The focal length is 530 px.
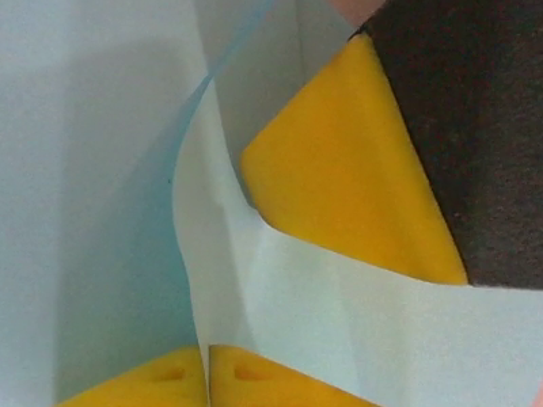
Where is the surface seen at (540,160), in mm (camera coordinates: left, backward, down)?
(-31, -65, -5)

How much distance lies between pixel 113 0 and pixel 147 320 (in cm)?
5.6

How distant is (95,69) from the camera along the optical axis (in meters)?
0.09

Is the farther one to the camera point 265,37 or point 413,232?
point 265,37

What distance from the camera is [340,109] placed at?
0.233ft

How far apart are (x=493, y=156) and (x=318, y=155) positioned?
23 millimetres

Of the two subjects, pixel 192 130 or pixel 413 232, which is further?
pixel 192 130

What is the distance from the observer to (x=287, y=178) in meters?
0.09

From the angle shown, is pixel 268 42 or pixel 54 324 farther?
pixel 268 42

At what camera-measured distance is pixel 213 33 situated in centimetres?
9.8

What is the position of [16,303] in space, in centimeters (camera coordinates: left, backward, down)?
(4.0, -8.1, 1.6)

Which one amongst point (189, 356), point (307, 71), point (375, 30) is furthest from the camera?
point (307, 71)

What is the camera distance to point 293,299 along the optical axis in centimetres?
10.7

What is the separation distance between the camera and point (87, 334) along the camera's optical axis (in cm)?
8.6

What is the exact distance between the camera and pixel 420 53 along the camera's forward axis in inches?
2.54

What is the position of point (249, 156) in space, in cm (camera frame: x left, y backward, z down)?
(0.4, -9.4, -0.8)

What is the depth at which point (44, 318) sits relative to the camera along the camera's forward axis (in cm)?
8.3

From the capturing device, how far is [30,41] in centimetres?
8.1

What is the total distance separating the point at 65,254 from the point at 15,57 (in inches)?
1.30

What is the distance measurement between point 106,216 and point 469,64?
0.06 metres

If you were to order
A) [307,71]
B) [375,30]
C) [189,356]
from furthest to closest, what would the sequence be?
[307,71]
[189,356]
[375,30]

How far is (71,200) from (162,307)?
25mm

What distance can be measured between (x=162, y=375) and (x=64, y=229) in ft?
0.09
